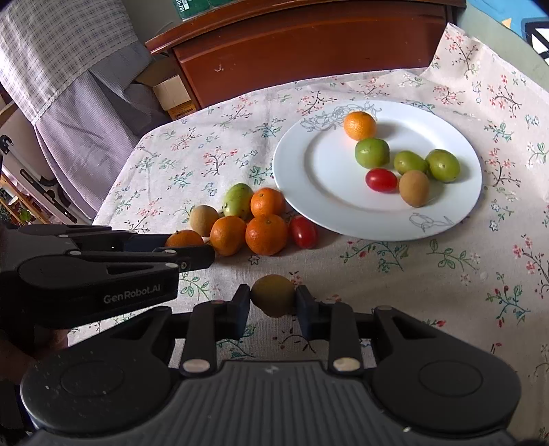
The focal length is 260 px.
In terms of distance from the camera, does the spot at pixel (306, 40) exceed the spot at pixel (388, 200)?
yep
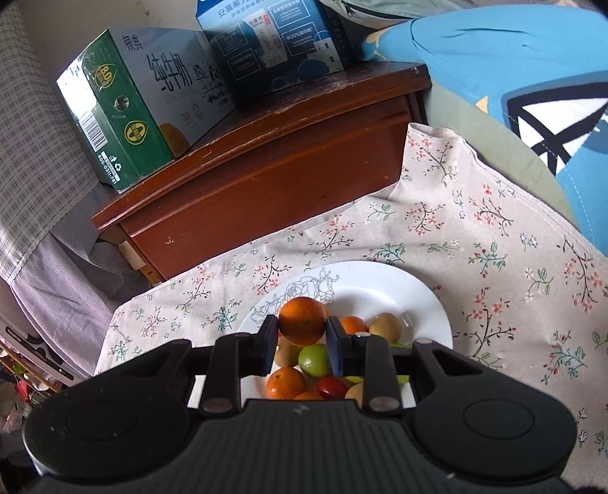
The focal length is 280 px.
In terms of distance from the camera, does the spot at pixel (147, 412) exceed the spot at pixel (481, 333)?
nope
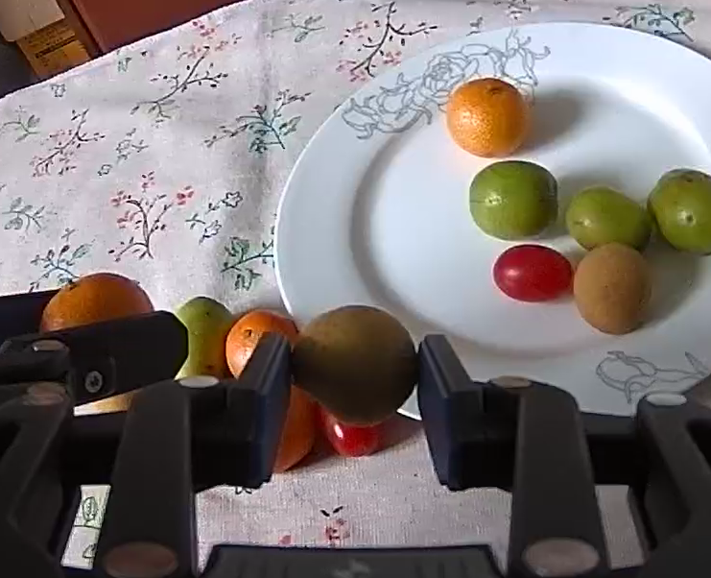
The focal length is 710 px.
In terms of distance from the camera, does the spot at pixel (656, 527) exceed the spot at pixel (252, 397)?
nope
